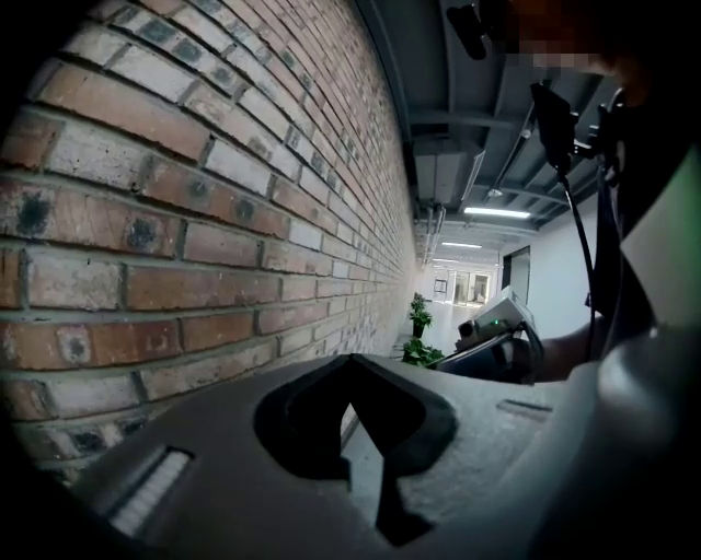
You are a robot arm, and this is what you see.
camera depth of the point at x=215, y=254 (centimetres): 18.7
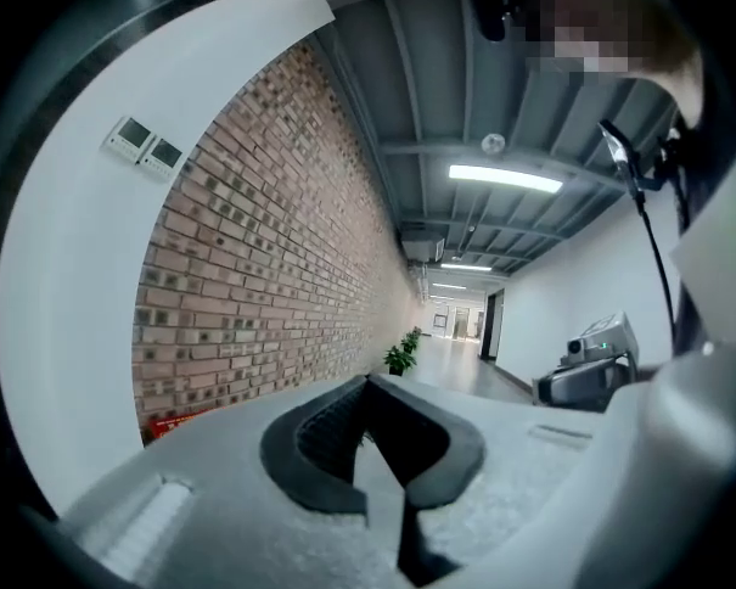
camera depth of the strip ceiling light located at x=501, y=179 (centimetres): 137.6
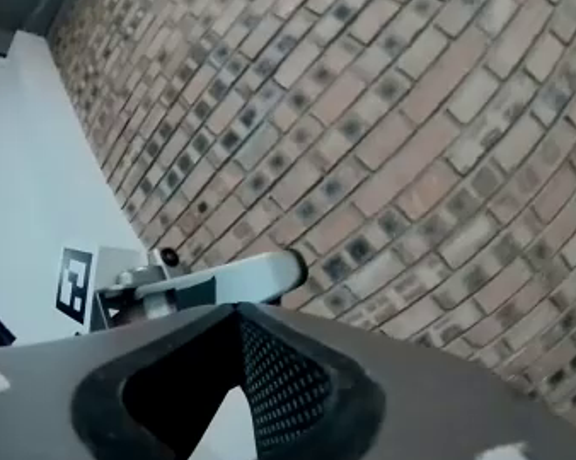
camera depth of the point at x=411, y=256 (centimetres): 49.2
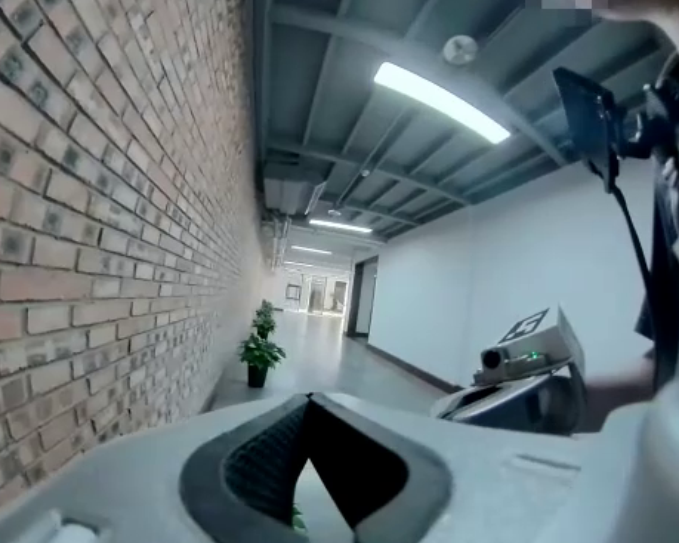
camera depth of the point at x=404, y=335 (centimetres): 410.6
